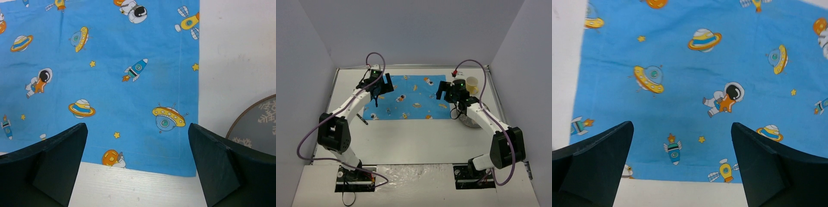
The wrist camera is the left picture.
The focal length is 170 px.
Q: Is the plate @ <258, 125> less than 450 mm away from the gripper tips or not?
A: Yes.
